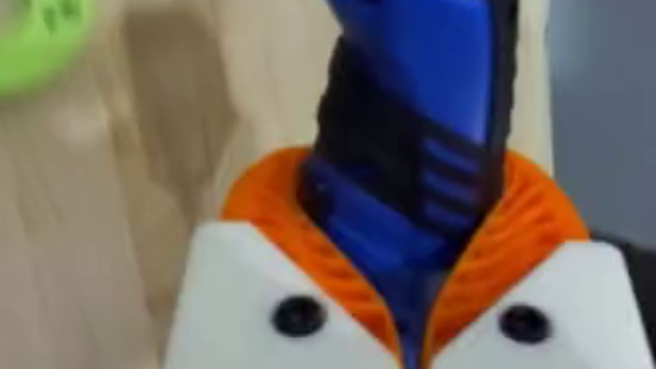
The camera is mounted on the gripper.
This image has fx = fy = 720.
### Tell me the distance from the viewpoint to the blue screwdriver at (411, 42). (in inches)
6.2

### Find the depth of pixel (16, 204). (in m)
0.351

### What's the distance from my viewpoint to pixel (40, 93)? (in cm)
34.6

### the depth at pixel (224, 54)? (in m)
0.389

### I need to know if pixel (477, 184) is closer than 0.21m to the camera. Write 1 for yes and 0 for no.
1

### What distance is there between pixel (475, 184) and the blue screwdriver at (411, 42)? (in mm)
36

